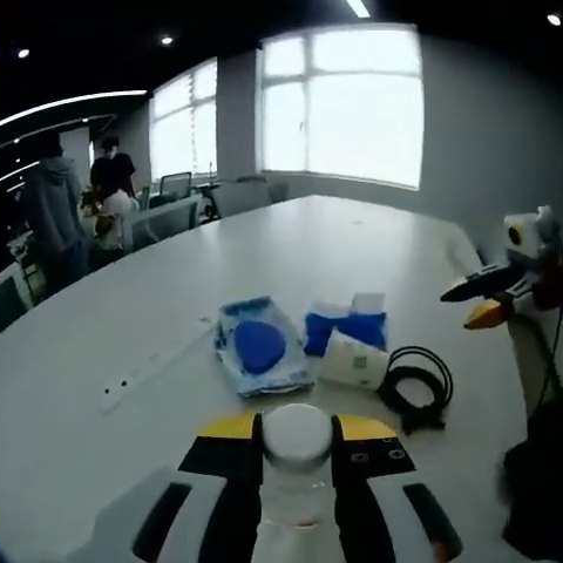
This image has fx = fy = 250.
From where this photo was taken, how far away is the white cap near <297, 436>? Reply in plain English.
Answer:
Looking through the camera, the white cap near <297, 436> is about 9.1 cm away.
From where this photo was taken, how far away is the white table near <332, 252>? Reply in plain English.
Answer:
Looking through the camera, the white table near <332, 252> is about 74.0 cm away.
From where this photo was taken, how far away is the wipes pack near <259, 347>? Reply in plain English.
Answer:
Looking through the camera, the wipes pack near <259, 347> is about 37.9 cm away.
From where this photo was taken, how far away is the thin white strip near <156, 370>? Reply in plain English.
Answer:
Looking through the camera, the thin white strip near <156, 370> is about 34.0 cm away.
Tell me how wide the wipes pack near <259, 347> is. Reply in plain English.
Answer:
The width of the wipes pack near <259, 347> is 13.0 cm.
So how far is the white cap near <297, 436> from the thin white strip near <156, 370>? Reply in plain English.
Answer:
The segment joining the white cap near <297, 436> and the thin white strip near <156, 370> has a length of 35.2 cm.
